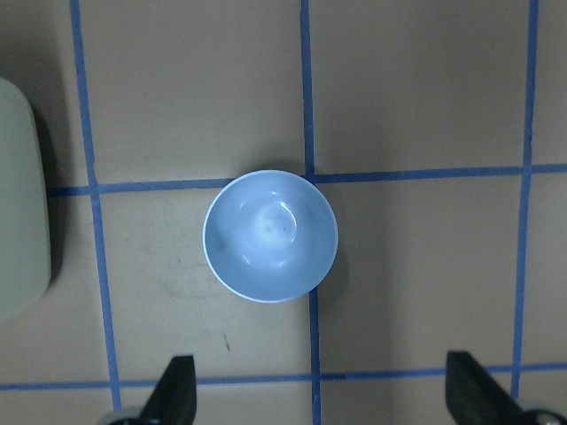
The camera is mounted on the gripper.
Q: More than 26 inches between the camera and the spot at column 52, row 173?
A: Nope
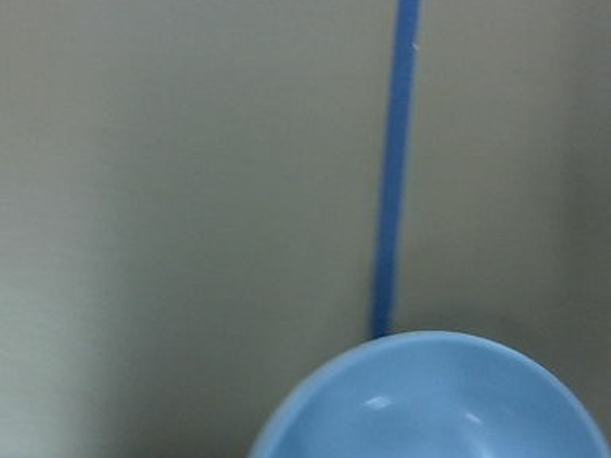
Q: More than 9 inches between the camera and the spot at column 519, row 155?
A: Yep
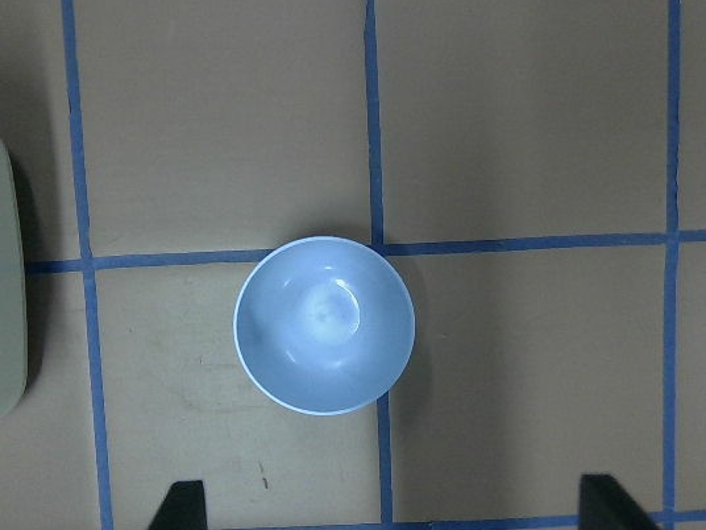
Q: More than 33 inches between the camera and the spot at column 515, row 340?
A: Nope
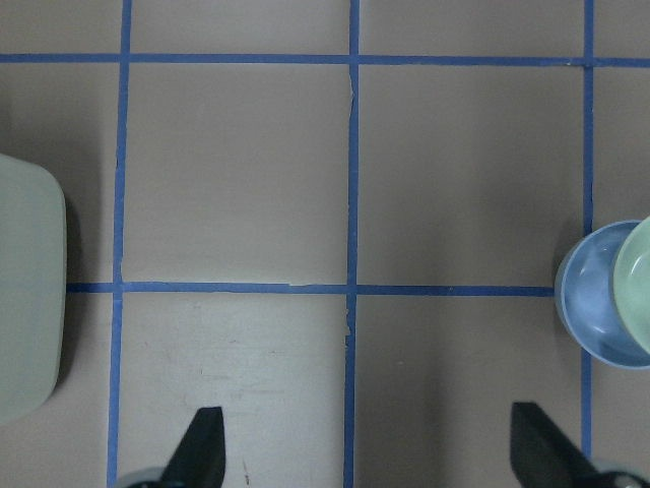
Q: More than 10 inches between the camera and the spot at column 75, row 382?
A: Yep
